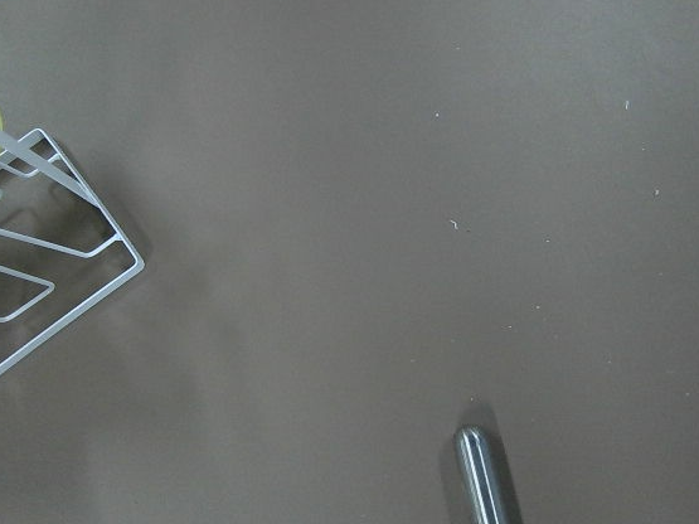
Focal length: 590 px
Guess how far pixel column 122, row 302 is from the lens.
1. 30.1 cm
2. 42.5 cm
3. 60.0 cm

2.

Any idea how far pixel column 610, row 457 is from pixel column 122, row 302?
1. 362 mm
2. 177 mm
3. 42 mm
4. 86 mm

1.

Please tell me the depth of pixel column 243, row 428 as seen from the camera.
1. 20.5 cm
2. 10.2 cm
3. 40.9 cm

3.

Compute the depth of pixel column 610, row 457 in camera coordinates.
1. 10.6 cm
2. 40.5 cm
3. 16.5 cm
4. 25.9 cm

2.

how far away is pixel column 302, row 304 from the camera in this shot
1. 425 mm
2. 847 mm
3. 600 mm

1.

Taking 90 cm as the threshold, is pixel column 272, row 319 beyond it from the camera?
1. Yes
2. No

2.

